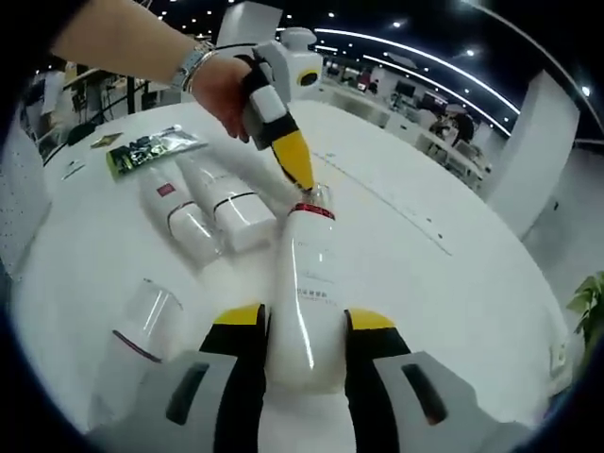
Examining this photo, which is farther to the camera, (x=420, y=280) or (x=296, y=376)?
(x=420, y=280)

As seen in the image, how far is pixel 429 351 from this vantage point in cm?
12.1

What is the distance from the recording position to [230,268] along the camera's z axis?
14.1 cm

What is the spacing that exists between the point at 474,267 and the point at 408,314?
19.2 centimetres

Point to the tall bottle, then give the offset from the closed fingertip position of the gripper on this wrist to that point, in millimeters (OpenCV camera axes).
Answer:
(304,302), offset (-12, -13, -28)

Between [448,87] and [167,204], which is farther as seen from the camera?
[448,87]

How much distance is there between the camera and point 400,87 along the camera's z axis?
12.462 ft

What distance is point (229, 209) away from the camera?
14.8 centimetres

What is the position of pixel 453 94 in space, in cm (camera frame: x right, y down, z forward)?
(360.8, -311.3, 308.5)

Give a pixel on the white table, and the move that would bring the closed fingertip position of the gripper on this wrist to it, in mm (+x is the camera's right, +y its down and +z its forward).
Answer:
(453,283), offset (172, 21, 61)

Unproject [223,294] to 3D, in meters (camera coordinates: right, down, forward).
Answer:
(-0.057, 0.051, 0.125)

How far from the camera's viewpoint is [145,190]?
0.15m

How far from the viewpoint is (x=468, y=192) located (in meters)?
0.54

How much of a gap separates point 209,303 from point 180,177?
0.16 meters

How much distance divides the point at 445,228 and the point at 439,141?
7.338ft

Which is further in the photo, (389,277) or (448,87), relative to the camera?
(448,87)

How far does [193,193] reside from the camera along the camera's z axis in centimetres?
16.4

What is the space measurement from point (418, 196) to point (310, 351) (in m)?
0.35

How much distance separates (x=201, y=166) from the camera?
19.5 centimetres
